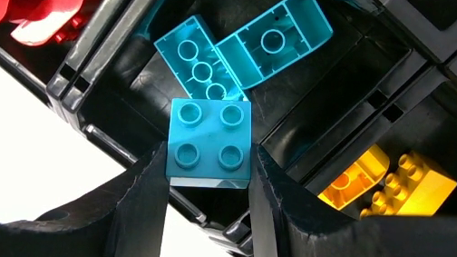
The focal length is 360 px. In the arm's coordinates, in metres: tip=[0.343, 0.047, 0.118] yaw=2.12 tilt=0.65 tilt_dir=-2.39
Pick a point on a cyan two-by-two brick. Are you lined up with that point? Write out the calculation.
Cyan two-by-two brick: at (209, 142)
Where the gripper would land if it went straight down: (209, 152)
Gap right in the picture ≈ 0.002 m
Gap up in the picture ≈ 0.007 m
Picture right, in the arm's axes = (cos(yaw), sin(yaw)) = (cos(2.12), sin(2.12)) = (-0.522, 0.853)
Picture up, in the arm's axes = (-sin(yaw), cos(yaw)) = (-0.853, -0.522)
Move = gap right × picture right + gap up × picture up = 0.002 × (-0.522, 0.853) + 0.007 × (-0.853, -0.522) = (-0.007, -0.002) m
Target = tip + move = (0.343, 0.047) + (-0.007, -0.002) = (0.336, 0.045) m
Distance to move = √((-0.007)² + (-0.002)²) = 0.007 m
Lined up (within 0.02 m)? 0.007 < 0.02, so yes
